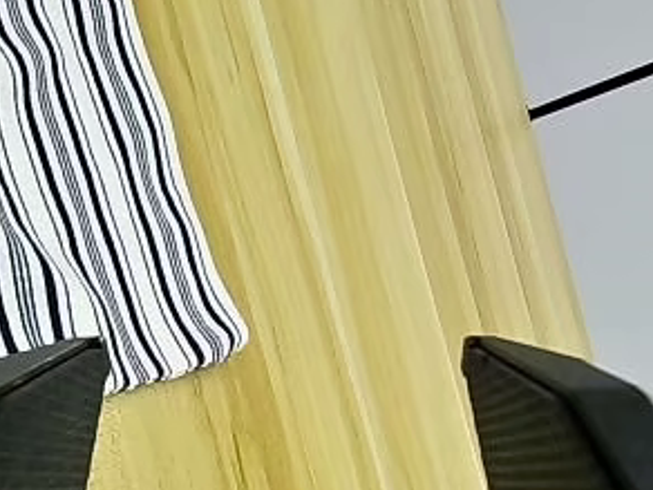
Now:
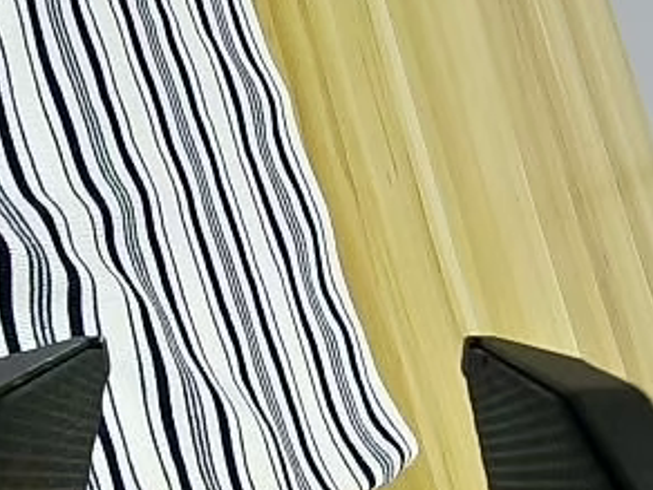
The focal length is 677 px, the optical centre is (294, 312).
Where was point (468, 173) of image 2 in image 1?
[320, 89]
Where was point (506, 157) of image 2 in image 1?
[361, 79]
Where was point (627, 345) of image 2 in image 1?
[475, 260]
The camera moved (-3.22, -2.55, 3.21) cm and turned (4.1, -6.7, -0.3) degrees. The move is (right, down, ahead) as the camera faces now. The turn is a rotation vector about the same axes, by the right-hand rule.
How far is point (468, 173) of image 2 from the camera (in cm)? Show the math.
In image 1: (320, 89)
Lens distortion: small
Corrected for the turn = (320, 89) rotated by (-4.1, 6.7, 0.3) degrees = (400, 140)
Parallax in x = 400 - 468 = -68 px
Pixels from centre = 400 - 294 = 106 px
Depth = (focal length * move right - pixels from centre * move ahead) / parallax = (677 * (-3.22) - 106 * 3.21) / (-68) = (-2179.94 - 340.26) / (-68) = -2520.2 / (-68) = 37.1 cm
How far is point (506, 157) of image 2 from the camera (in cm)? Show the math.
In image 1: (361, 79)
Lens distortion: small
Corrected for the turn = (361, 79) rotated by (-4.1, 6.7, 0.3) degrees = (441, 129)
Parallax in x = 441 - 506 = -65 px
Pixels from centre = 441 - 294 = 147 px
Depth = (focal length * move right - pixels from centre * move ahead) / parallax = (677 * (-3.22) - 147 * 3.21) / (-65) = (-2179.94 - 471.87) / (-65) = -2651.81 / (-65) = 40.8 cm
